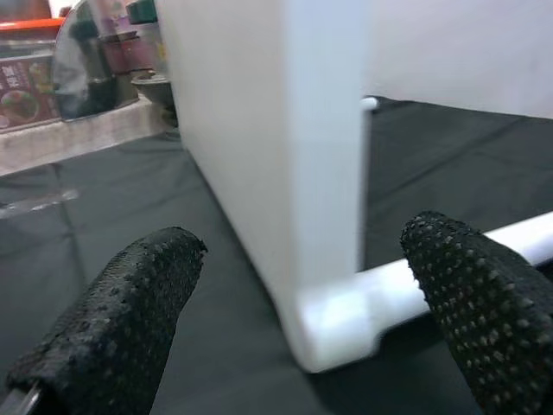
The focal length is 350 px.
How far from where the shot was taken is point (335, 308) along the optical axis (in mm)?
192

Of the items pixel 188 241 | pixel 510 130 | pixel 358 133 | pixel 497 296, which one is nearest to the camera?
pixel 497 296

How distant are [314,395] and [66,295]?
240 mm

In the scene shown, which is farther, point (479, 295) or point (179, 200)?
point (179, 200)

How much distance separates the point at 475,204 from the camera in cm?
37.1

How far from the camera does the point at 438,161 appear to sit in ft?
1.596

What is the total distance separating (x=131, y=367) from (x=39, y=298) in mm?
316

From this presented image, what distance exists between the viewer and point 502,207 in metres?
0.359

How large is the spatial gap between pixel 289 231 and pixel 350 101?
0.210 feet

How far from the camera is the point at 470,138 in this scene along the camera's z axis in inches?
21.62

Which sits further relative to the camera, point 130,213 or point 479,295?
point 130,213

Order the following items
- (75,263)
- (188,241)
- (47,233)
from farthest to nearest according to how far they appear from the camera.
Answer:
(47,233)
(75,263)
(188,241)

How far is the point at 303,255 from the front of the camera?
0.167 meters

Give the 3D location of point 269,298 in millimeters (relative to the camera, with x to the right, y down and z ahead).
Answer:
(-8, 70, 273)

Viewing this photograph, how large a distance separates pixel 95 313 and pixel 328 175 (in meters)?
0.106

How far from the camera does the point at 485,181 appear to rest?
1.359 ft

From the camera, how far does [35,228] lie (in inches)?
17.30

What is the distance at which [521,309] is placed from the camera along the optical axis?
6.1 centimetres

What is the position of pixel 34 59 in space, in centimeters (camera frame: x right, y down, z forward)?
(-71.8, -43.4, 103.6)

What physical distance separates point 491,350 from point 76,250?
407 mm

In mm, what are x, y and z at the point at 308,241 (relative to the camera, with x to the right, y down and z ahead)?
(13, 16, 164)

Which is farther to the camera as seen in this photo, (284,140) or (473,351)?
(284,140)

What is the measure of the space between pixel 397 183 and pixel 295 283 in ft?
0.976
